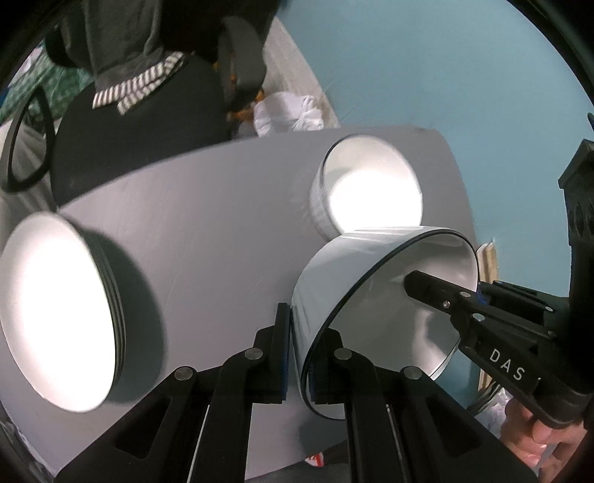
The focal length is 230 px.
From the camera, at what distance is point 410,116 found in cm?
35.1

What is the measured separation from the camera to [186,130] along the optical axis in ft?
1.213

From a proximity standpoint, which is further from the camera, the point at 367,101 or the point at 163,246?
the point at 367,101

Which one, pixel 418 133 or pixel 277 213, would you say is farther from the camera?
pixel 418 133

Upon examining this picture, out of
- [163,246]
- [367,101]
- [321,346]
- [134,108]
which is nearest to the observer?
[321,346]

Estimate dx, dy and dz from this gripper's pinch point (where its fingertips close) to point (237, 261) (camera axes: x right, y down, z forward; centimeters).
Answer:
(-4.9, -2.5, 5.9)

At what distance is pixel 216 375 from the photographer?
0.072m

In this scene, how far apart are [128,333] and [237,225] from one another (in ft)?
0.468

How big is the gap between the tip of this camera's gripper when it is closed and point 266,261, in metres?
0.076

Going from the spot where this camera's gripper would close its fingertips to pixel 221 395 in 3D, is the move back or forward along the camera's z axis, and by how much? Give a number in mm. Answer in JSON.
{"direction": "back", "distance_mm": 75}

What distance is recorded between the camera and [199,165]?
0.182m

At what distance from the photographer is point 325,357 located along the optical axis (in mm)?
77

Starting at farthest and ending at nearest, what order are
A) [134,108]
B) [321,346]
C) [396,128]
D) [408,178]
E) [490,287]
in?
[134,108]
[396,128]
[408,178]
[490,287]
[321,346]

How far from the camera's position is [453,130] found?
282 millimetres

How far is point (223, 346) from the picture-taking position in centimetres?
18.1

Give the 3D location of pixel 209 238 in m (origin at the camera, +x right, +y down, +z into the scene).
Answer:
(-0.073, -0.010, 0.183)

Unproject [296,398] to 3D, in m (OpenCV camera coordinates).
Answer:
(0.001, 0.151, 0.198)

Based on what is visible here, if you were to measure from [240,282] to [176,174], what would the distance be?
11.2 centimetres

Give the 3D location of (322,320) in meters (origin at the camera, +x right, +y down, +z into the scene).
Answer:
(0.009, 0.023, 0.073)

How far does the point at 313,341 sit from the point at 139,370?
0.188 metres

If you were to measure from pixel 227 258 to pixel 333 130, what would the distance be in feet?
0.592

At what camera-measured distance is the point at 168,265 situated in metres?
0.170

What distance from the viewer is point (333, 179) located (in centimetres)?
21.0

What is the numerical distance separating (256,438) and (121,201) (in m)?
0.273

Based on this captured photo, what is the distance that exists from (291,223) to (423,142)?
25.3 centimetres

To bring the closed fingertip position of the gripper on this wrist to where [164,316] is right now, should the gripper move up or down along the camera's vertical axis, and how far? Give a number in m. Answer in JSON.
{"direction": "down", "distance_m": 0.022}
